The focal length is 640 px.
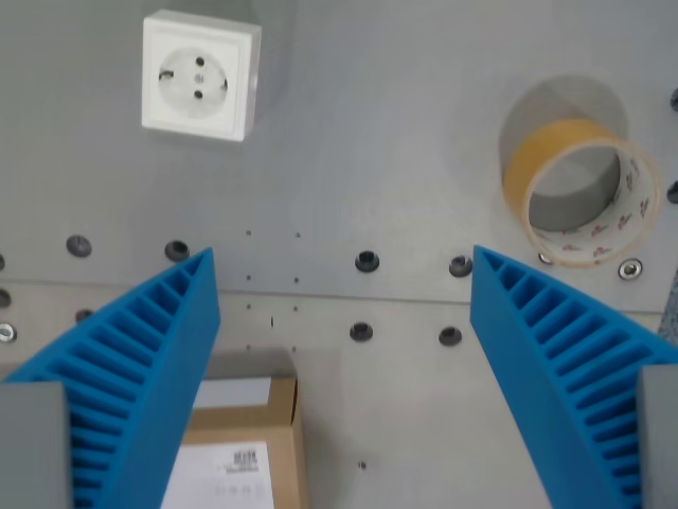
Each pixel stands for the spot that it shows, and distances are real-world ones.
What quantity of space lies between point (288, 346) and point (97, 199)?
17.8cm

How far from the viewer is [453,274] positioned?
0.481 meters

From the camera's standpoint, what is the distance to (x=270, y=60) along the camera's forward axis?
0.416 meters

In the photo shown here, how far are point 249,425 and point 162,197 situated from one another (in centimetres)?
17.4

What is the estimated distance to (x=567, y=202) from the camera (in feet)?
1.496

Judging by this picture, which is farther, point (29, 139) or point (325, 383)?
point (325, 383)

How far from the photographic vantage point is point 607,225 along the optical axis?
1.455 feet

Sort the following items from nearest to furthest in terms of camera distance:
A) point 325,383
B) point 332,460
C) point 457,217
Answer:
point 457,217 → point 325,383 → point 332,460

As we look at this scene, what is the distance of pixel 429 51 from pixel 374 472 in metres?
0.353

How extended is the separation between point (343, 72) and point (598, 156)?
0.183m

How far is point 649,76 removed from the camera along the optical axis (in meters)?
0.421

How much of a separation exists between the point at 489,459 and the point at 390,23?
36.7cm

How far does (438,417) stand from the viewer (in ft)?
1.762

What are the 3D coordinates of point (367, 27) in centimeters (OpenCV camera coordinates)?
(1.5, -14.8, 40.8)

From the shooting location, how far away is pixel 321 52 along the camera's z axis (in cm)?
41.4

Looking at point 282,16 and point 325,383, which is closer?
point 282,16

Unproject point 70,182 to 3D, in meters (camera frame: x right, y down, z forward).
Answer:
(-0.189, -0.054, 0.448)

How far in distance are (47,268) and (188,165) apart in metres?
0.136

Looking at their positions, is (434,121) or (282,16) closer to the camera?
(282,16)

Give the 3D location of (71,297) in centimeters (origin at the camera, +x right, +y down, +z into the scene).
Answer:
(-20.4, 2.7, 48.7)

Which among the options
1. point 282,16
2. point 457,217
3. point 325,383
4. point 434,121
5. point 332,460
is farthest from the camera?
point 332,460

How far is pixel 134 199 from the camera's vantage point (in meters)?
0.454

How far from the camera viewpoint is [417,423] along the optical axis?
54.0 centimetres
